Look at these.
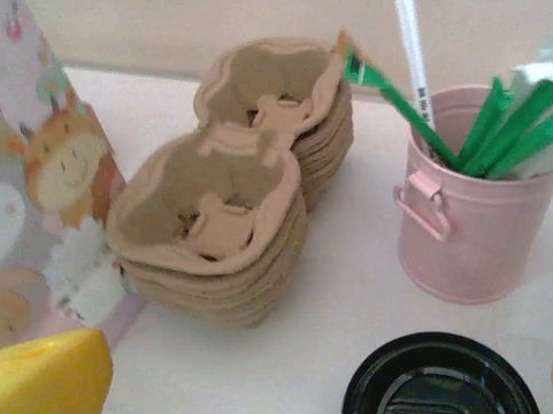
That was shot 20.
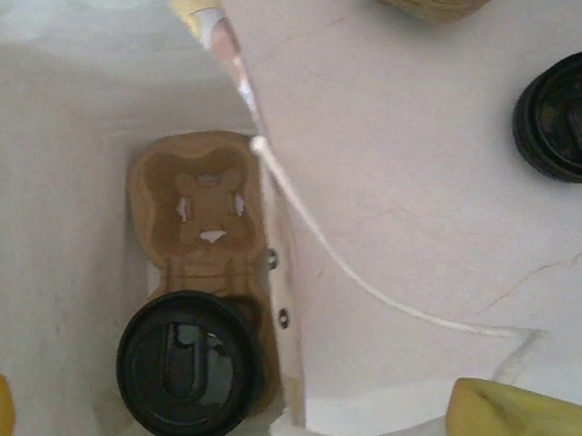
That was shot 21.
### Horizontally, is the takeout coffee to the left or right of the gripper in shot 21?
left

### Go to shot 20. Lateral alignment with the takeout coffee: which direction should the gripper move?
right

